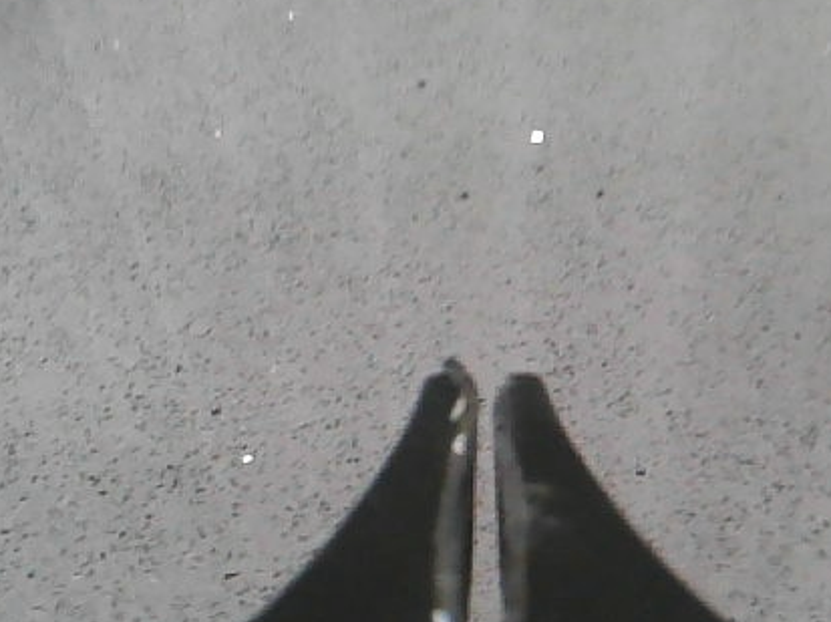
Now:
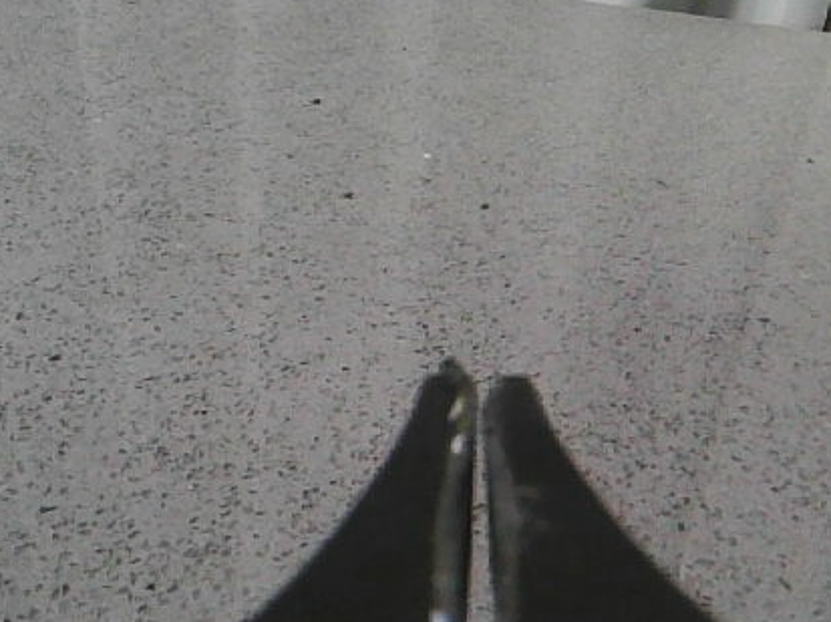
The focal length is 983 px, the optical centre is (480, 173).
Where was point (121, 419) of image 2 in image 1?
[285, 474]
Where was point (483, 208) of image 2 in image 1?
[599, 196]
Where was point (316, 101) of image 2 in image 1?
[421, 83]
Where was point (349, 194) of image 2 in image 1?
[464, 194]
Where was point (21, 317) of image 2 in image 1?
[180, 369]
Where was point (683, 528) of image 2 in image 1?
[824, 555]
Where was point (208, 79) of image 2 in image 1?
[314, 69]
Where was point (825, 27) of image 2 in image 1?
out of view
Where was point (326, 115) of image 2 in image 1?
[433, 99]
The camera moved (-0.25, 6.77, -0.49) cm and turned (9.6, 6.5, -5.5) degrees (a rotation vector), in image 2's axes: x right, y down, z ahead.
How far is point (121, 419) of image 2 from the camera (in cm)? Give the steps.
Match in image 1: (285, 474)
Lens distortion: small
Without the rotation = (285, 474) rotated by (-9.6, -6.5, 5.5) degrees = (108, 651)
Disparity in y = 651 - 419 = 232 px
Pixels from centre = 651 - 173 = 478 px
Depth = (focal length × move down - pixels from centre × move ahead) / disparity = (983 × 6.77 - 478 × (-0.49)) / 232 = (6654.91 - (-234.22)) / 232 = 6889.13 / 232 = 29.7 cm
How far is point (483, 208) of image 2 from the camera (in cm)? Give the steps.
Match in image 1: (599, 196)
Lens distortion: small
Without the rotation = (599, 196) rotated by (-9.6, -6.5, 5.5) degrees = (477, 368)
Disparity in y = 368 - 208 = 160 px
Pixels from centre = 368 - 173 = 195 px
Depth = (focal length × move down - pixels from centre × move ahead) / disparity = (983 × 6.77 - 195 × (-0.49)) / 160 = (6654.91 - (-95.55)) / 160 = 6750.46 / 160 = 42.2 cm
